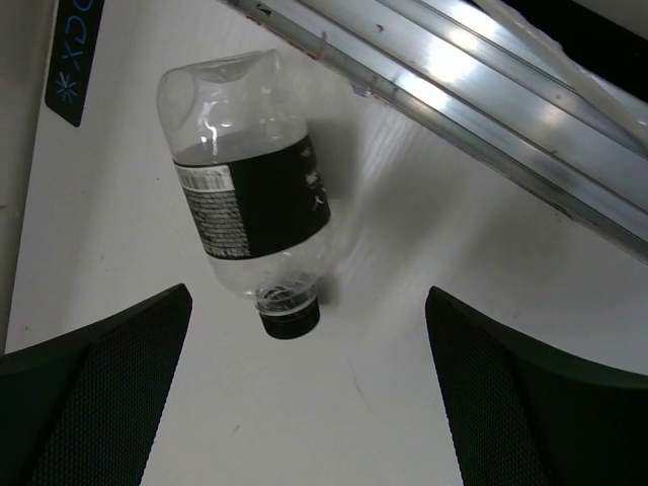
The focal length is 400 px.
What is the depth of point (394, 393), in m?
0.229
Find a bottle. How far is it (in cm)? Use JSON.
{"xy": [235, 129], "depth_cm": 14.4}
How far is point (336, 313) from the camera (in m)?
0.228
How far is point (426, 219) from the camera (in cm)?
19.4
